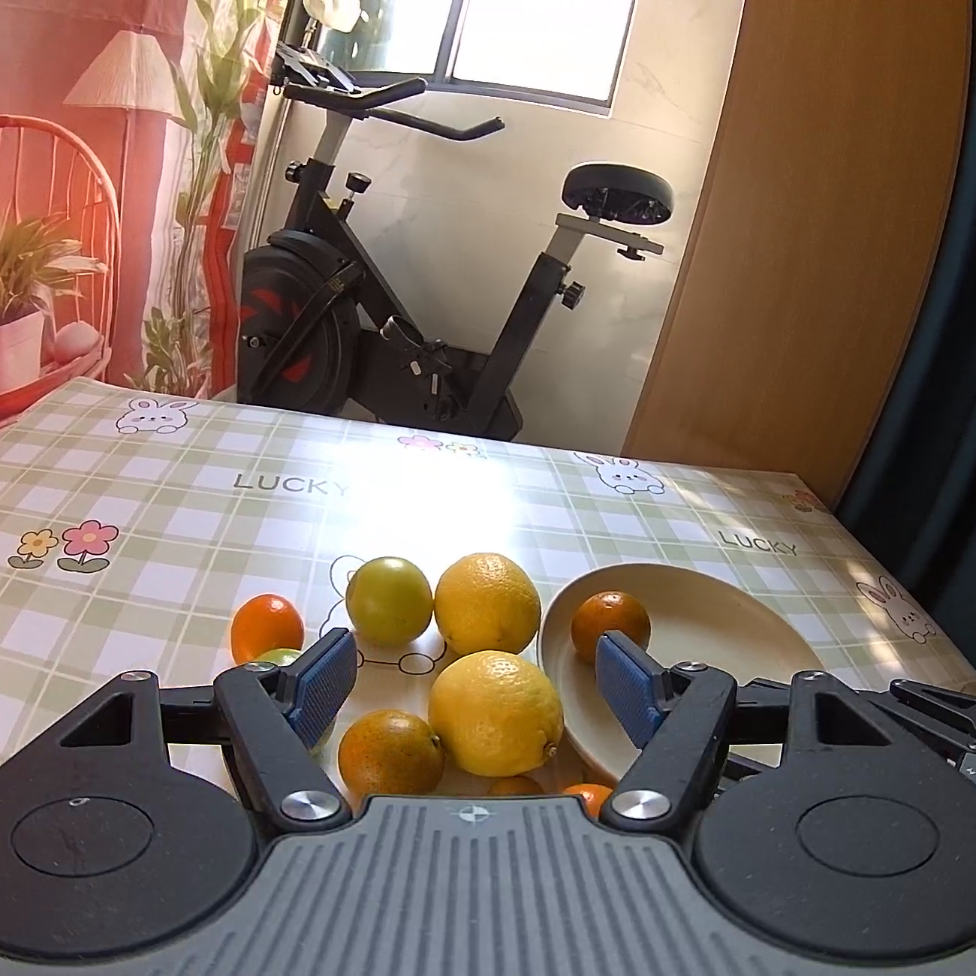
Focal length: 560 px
1. If each object's y is its pixel distance from the top edge of the image, which is farther from zero, the green-yellow fruit at column 390, row 601 or the speckled orange at column 390, row 753?
Options: the green-yellow fruit | the speckled orange
the speckled orange
2. The small tangerine at column 266, row 628 never gets reached by a sideways scan starting at the image centre if the scan goes which way, right or left?
Options: right | left
right
3. Would an on-camera flash light the speckled orange at column 390, row 753 more strongly than the exercise bike at column 381, row 298?
Options: no | yes
yes
